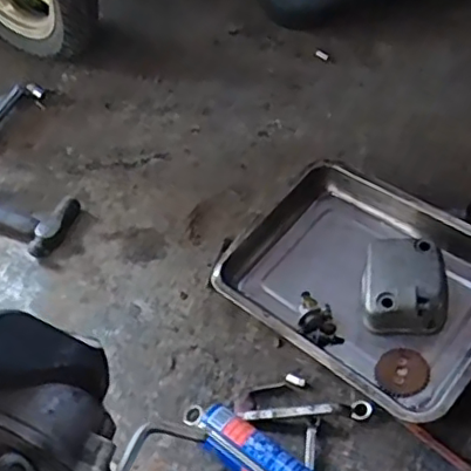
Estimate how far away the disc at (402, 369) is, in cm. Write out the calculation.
Edge pixels: (374, 372), (430, 372)
Physical size ≈ 6.8 cm
Apparent size = 430 - 374 = 56 px
Focal length ≈ 650 px
Distance = focal length · physical size / apparent size = 650 · 6.8 / 56 = 78.9 cm
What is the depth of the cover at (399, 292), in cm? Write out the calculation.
Edge pixels: (404, 238), (404, 333)
Physical size ≈ 12.0 cm
Apparent size = 333 - 238 = 95 px
Distance = focal length · physical size / apparent size = 650 · 12.0 / 95 = 82.1 cm
